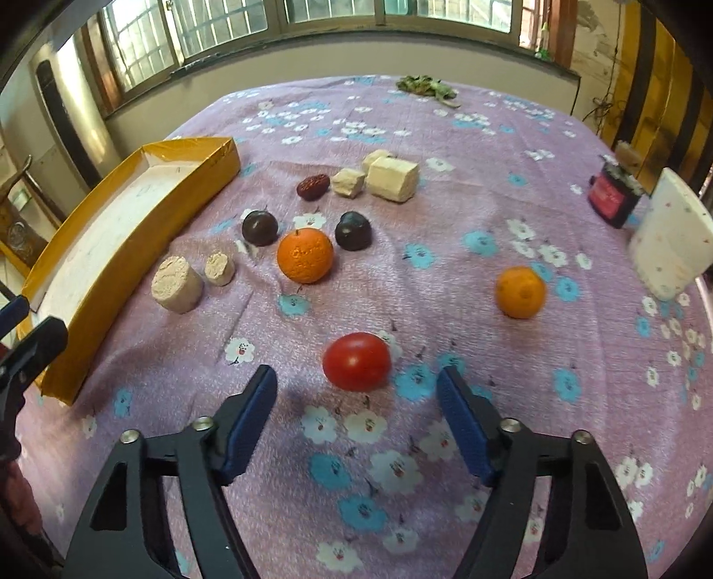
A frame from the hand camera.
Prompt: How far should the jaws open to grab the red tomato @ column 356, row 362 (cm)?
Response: 3.2cm

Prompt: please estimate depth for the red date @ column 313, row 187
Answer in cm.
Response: 20.7cm

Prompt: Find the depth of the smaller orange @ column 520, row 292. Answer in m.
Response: 0.134m

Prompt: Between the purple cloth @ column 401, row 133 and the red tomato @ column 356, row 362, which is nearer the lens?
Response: the red tomato

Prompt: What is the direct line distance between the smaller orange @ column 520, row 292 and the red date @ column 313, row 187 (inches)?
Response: 6.7in

